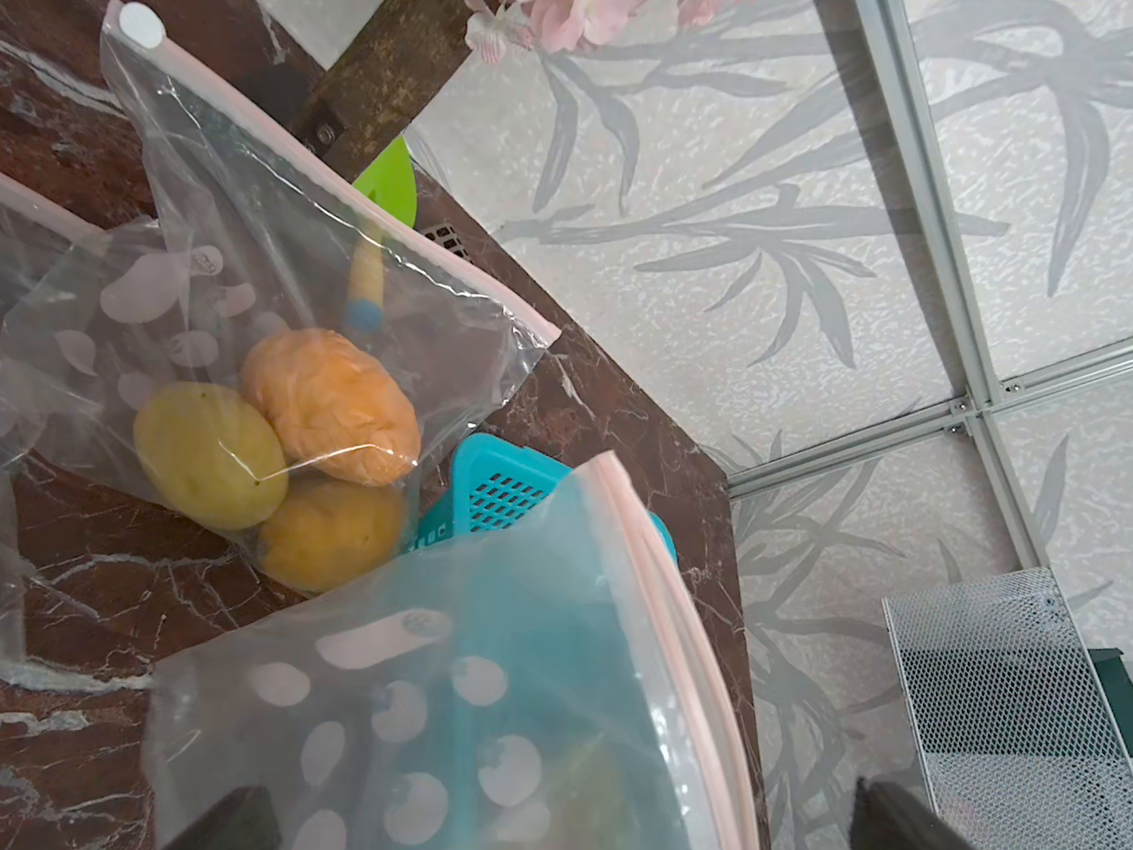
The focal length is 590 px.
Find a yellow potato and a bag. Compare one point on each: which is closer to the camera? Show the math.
Yellow potato: at (206, 443), depth ≈ 26.2 cm
Bag: at (382, 311), depth ≈ 33.9 cm
Depths: 26.2 < 33.9
Answer: yellow potato
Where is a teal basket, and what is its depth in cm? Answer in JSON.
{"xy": [506, 476], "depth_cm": 39.5}
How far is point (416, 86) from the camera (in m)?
0.37
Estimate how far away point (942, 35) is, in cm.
50.5
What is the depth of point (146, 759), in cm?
27.5
